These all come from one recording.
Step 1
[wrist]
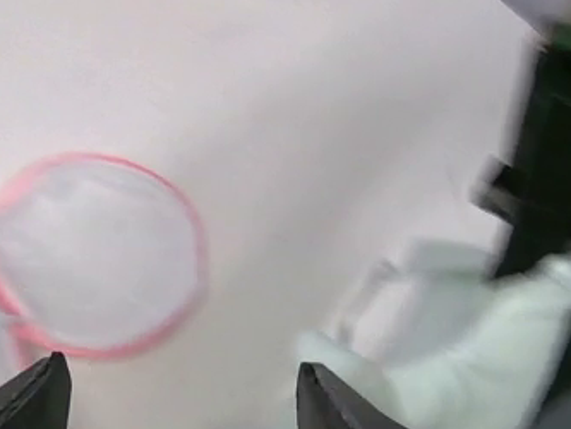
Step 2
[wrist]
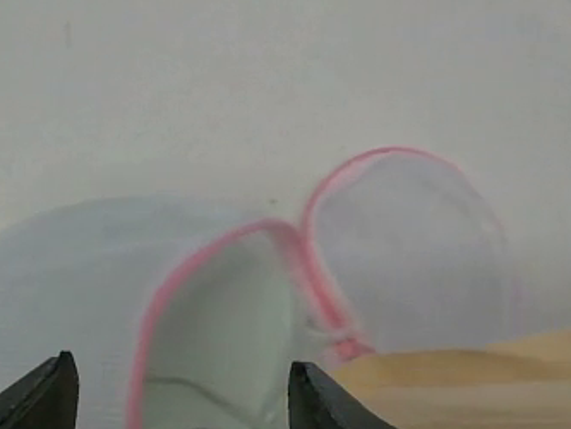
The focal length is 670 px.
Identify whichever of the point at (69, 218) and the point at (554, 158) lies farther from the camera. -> point at (554, 158)
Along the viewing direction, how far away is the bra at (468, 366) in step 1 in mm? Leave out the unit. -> 185
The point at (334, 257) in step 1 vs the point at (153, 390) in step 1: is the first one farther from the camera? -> yes
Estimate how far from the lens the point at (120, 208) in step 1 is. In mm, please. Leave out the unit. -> 524
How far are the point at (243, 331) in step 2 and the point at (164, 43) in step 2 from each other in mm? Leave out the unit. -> 208
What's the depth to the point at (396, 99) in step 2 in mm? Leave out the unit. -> 489
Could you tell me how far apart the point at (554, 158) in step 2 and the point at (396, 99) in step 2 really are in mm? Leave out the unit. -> 131
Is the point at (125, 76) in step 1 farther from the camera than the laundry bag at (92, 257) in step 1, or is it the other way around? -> point at (125, 76) in step 1
